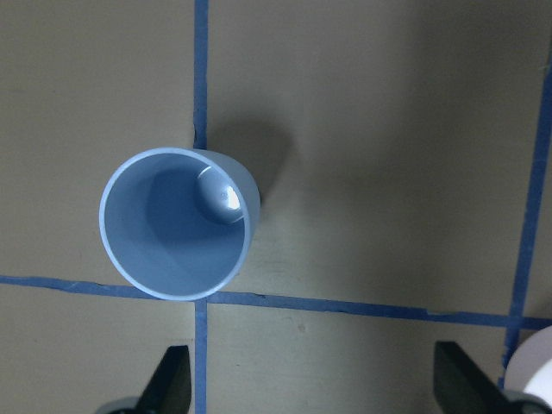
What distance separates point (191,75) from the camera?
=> 27.6cm.
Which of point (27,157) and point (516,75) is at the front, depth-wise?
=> Point (516,75).
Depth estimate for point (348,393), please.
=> 31.3cm.
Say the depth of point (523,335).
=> 28.9cm.
